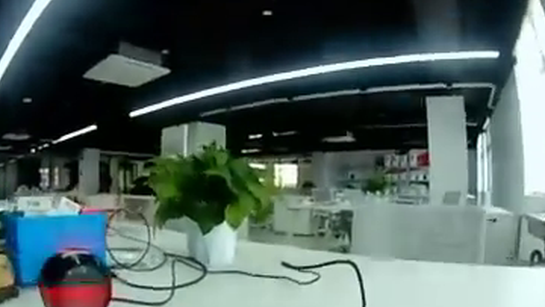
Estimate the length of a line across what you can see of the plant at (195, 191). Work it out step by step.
Actual span ≈ 25.6 cm
Edges: (158, 198), (259, 179)
Span in pixels = √((259 - 158)² + (198 - 179)²) = 103 px
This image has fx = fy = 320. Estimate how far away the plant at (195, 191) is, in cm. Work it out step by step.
Distance from the camera = focal length × actual span / span in pixels = 320 × 25.6 / 103 = 79.5 cm
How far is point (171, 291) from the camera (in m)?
0.619
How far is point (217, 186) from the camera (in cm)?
78.2
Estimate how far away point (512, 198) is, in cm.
313.4
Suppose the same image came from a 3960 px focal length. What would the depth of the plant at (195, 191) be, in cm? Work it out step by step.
Distance from the camera = focal length × actual span / span in pixels = 3960 × 25.6 / 103 = 984.2 cm
